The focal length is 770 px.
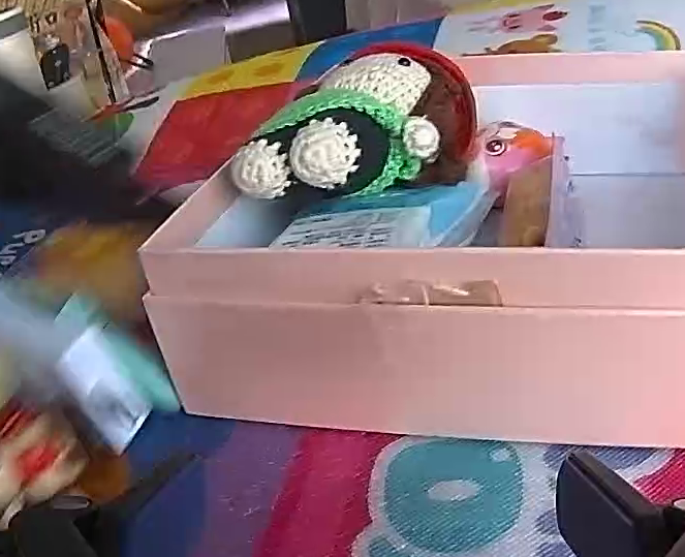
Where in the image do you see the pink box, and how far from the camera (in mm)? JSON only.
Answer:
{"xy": [472, 330], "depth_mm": 217}

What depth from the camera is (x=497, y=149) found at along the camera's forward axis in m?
0.350

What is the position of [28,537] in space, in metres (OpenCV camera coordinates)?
(-0.037, 0.030, 0.082)

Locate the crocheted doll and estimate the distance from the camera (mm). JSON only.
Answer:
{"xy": [359, 123], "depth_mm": 277}

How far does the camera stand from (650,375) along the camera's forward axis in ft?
0.672

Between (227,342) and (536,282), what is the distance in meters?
0.103

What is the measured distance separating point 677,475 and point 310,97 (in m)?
0.188

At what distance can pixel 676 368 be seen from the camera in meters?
0.201

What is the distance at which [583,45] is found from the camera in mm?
487

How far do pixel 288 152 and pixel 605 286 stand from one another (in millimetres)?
128

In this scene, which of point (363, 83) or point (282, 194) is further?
point (363, 83)

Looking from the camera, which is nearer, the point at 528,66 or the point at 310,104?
the point at 310,104

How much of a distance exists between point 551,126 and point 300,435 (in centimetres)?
21.0

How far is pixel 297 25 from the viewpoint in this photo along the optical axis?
2544mm

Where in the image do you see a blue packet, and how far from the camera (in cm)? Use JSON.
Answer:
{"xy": [369, 221], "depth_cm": 28.0}

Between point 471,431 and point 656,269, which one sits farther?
point 471,431

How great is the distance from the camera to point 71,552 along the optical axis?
0.260 ft

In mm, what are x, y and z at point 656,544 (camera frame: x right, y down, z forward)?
(43, 36, 95)

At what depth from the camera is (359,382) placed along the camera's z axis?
24.1 cm

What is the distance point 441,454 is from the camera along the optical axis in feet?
0.781
